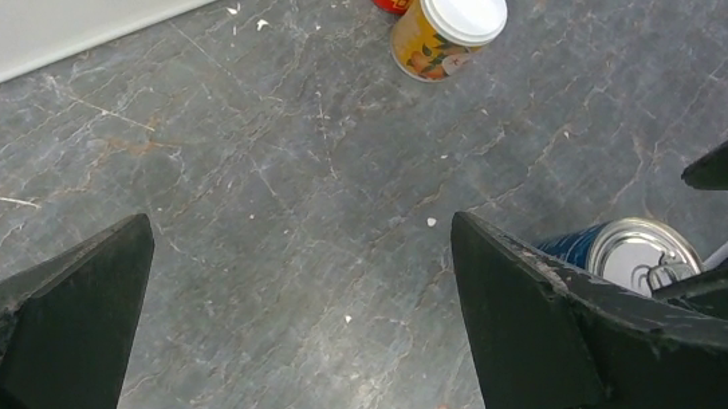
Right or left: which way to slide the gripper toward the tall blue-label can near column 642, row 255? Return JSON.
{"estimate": "right"}
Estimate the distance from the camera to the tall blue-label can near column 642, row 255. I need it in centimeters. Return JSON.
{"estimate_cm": 30.4}
